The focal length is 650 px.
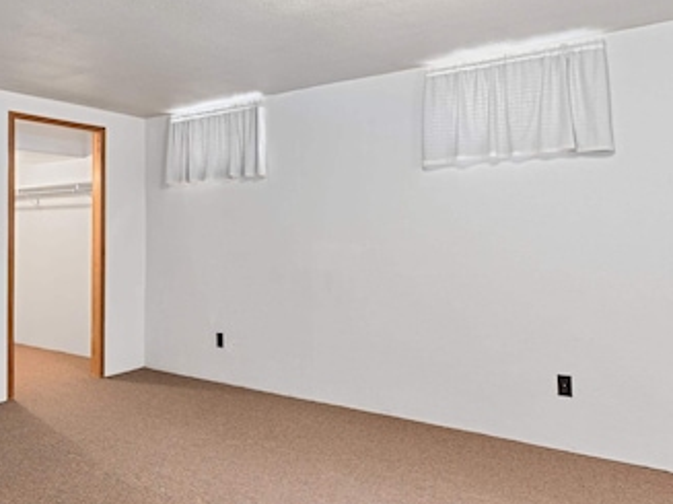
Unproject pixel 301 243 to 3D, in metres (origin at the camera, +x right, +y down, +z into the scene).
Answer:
(-0.28, -0.07, 4.85)

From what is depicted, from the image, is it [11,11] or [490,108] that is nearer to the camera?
[11,11]

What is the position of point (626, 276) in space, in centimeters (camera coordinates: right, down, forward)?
(150, 12, 373)

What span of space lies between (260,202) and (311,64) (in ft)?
4.25

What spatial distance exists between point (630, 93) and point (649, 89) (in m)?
0.09

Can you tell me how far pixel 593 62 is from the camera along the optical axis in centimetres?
376

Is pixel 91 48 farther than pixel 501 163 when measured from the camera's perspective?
No

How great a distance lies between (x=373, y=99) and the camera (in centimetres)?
453

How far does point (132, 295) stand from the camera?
18.4 ft

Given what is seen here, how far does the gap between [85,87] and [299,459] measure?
9.49ft

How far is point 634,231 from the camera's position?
12.2 ft

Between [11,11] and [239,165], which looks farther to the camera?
[239,165]

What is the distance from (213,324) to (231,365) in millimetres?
369

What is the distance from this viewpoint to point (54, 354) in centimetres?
625

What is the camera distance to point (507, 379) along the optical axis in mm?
4092

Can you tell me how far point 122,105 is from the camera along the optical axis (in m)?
5.05

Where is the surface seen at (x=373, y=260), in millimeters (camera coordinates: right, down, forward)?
(229, 49, 4541)

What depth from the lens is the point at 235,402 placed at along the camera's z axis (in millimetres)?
4738

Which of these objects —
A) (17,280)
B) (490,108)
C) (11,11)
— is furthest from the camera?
(17,280)

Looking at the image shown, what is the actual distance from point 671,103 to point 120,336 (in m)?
4.30

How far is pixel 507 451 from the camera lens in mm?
3885

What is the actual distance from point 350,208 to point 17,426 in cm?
264

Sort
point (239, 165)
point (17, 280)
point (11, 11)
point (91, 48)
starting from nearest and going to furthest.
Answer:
point (11, 11) < point (91, 48) < point (239, 165) < point (17, 280)
